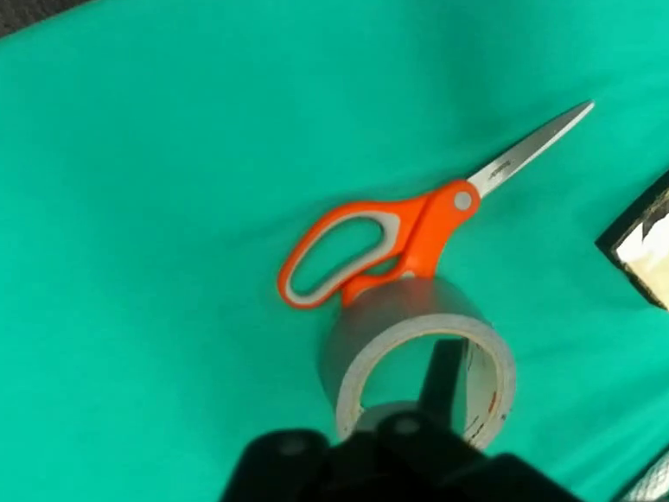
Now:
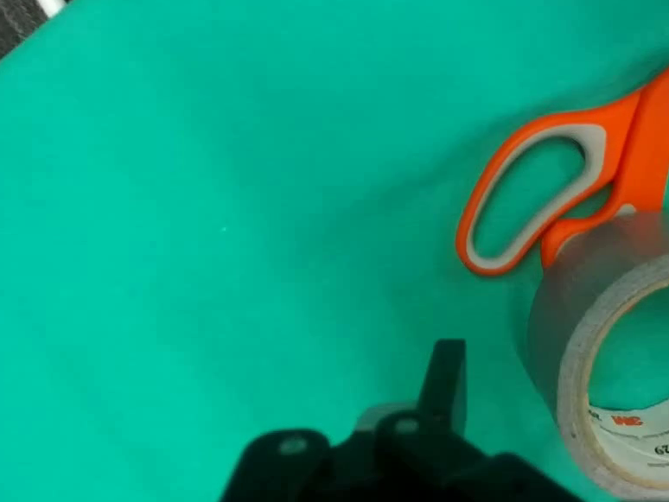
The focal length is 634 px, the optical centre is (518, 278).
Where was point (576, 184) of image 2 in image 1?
[374, 252]
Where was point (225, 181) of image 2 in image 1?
[91, 210]
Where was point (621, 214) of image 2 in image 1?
[405, 277]
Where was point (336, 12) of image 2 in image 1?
[209, 102]
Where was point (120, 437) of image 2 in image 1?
out of view
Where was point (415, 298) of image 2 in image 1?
[238, 318]
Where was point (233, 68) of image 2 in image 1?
[115, 127]
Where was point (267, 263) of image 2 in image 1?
[117, 277]
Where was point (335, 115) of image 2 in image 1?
[195, 175]
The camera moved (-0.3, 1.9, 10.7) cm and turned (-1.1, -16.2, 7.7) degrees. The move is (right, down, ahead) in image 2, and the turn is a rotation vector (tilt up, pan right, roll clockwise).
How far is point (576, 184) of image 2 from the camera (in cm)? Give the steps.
In image 1: (374, 252)
Lens distortion: small
With the camera's turn undone = (374, 252) rotated by (1.1, 16.2, -7.7) degrees = (552, 248)
Parallax in y = 248 − 184 = 64 px
Pixels from centre = 248 − 278 = -30 px
Depth = (focal length × move down − pixels from centre × move ahead) / parallax = (634 × 1.9 − (-30) × 10.7) / 64 = (1204.6 − (-321)) / 64 = 1525.6 / 64 = 23.8 cm
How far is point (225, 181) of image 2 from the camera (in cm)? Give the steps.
In image 1: (91, 210)
Lens distortion: small
With the camera's turn undone = (91, 210) rotated by (1.1, 16.2, -7.7) degrees = (309, 247)
Parallax in x = 309 − 225 = 84 px
Pixels from centre = 309 − 518 = -209 px
Depth = (focal length × move right − pixels from centre × move ahead) / parallax = (634 × (-0.3) − (-209) × 10.7) / 84 = (-190.2 − (-2236.3)) / 84 = 2046.1 / 84 = 24.4 cm
